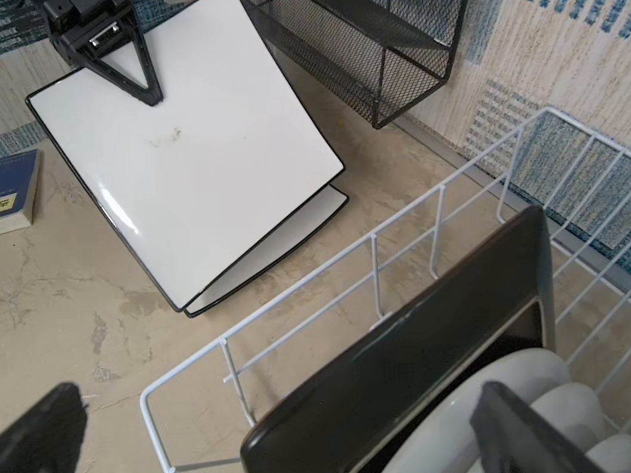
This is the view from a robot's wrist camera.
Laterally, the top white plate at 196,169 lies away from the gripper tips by 3 in to the left.
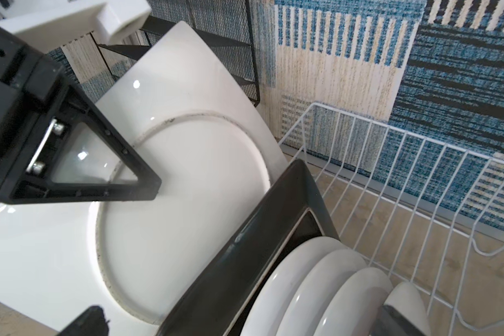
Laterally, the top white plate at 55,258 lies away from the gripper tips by 4 in to the left.
